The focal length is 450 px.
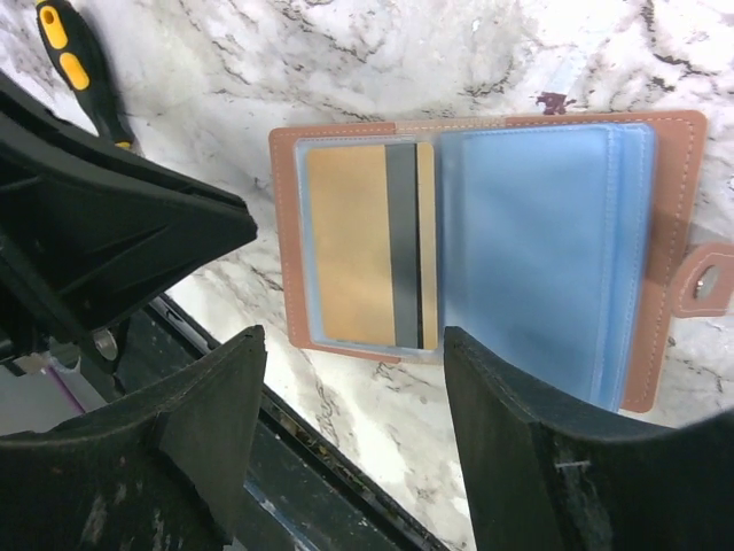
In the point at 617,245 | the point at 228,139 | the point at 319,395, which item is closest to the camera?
the point at 617,245

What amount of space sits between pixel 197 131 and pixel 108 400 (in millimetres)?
274

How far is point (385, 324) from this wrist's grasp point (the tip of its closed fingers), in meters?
0.046

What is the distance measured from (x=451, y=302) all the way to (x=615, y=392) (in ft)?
0.215

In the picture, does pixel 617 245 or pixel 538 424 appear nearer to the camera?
pixel 538 424

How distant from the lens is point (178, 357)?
32.0 cm

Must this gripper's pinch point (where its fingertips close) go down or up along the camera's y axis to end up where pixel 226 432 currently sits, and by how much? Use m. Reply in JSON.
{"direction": "down", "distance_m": 0.017}

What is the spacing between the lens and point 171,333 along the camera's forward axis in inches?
12.53

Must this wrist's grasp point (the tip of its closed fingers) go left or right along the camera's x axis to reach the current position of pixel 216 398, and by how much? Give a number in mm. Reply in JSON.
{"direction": "left", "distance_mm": 29}

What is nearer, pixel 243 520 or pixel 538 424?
pixel 538 424

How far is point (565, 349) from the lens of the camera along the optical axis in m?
0.156

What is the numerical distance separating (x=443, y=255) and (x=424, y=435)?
0.100m

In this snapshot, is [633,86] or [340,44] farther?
[340,44]

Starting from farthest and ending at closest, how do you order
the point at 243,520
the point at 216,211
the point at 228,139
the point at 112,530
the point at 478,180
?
the point at 243,520
the point at 228,139
the point at 216,211
the point at 478,180
the point at 112,530

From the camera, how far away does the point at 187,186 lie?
0.613 ft

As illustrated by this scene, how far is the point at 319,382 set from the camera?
0.827 feet

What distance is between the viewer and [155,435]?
0.241 feet

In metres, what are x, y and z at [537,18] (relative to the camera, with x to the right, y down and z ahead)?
(0.055, -0.086, 0.147)

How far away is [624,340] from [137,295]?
0.181 metres

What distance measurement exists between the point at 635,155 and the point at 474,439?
9.3cm

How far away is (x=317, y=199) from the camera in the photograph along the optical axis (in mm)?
186

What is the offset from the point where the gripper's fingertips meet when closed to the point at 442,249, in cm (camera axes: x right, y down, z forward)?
(3.4, -3.1, 2.7)

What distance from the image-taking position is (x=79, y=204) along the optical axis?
148 millimetres

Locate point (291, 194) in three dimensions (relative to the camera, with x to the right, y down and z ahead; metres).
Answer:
(-0.034, -0.037, 0.196)

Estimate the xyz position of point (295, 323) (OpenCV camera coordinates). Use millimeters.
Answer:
(-37, 22, 220)

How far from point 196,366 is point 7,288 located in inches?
3.66

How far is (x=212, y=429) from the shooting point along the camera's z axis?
0.323ft
